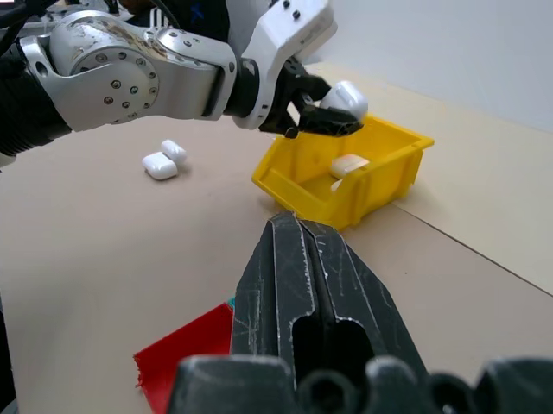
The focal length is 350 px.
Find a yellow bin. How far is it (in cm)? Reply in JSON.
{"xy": [302, 172], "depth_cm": 43.3}
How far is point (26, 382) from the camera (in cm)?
23.7
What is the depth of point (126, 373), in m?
0.242
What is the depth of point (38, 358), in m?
0.252
